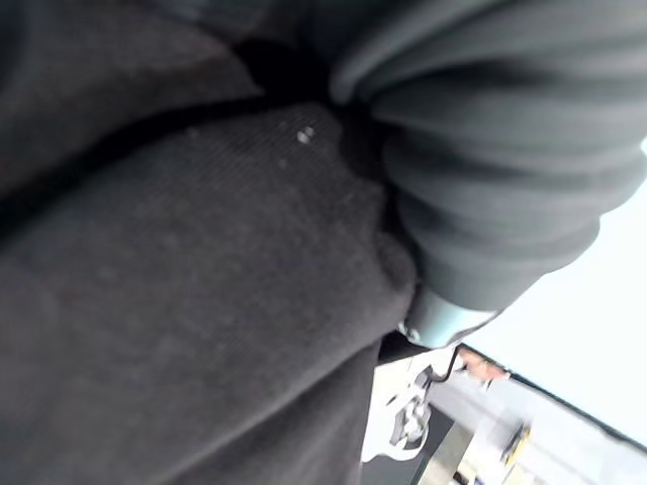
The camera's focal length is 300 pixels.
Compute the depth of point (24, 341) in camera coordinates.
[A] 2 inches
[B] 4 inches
[A]
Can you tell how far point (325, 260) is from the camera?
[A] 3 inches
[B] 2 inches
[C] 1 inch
[A]
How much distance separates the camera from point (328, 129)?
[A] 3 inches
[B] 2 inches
[A]
